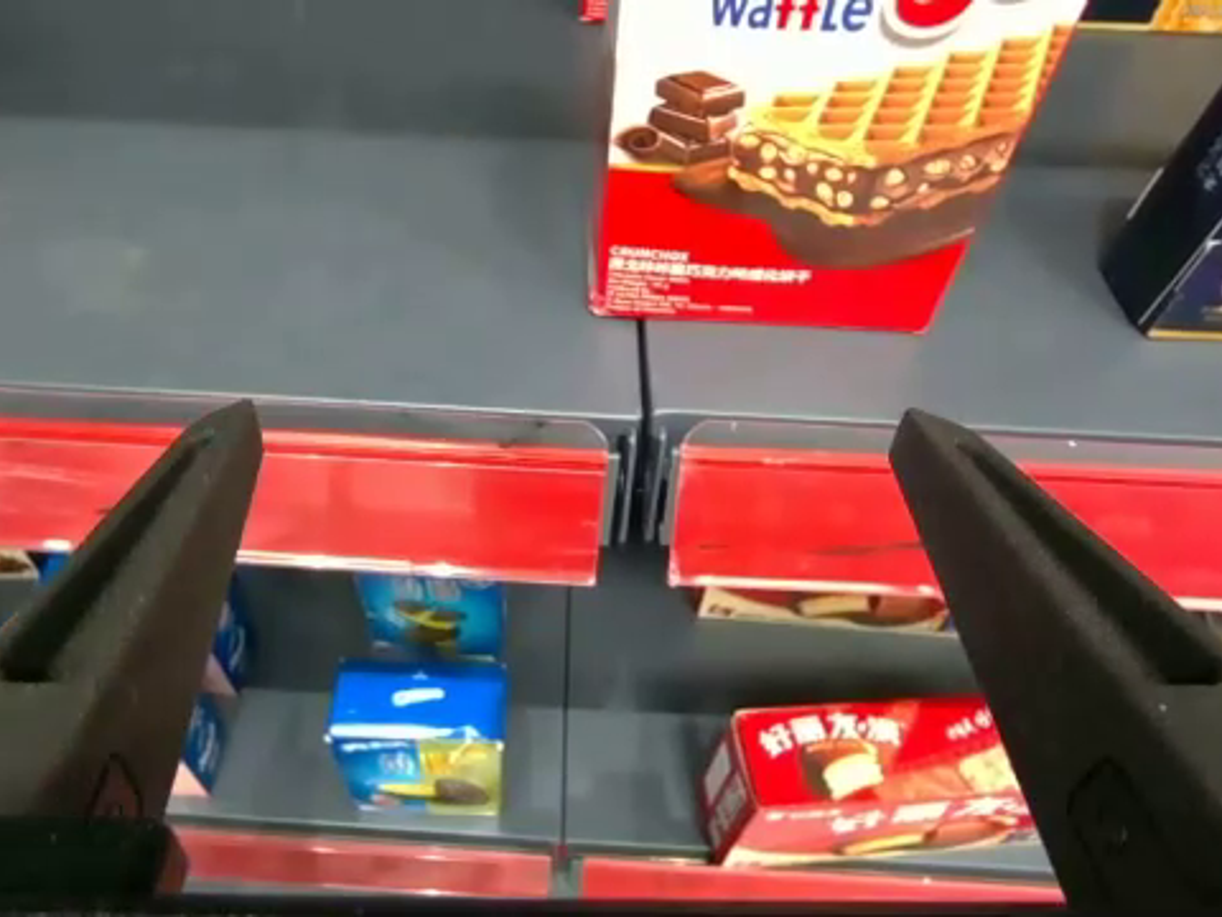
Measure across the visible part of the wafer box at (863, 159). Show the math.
True span ≈ 9.7 cm
Edge pixels: (607, 147), (1007, 166)
Span in pixels = √((1007 - 607)² + (166 - 147)²) = 400 px
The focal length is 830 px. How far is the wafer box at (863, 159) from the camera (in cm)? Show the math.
Depth = focal length · true span / span in pixels = 830 · 9.7 / 400 = 20.1 cm
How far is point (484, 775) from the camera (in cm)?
48.6
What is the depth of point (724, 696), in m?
0.597
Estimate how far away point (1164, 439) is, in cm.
21.6
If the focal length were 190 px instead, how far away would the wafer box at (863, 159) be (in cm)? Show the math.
Depth = focal length · true span / span in pixels = 190 · 9.7 / 400 = 4.6 cm
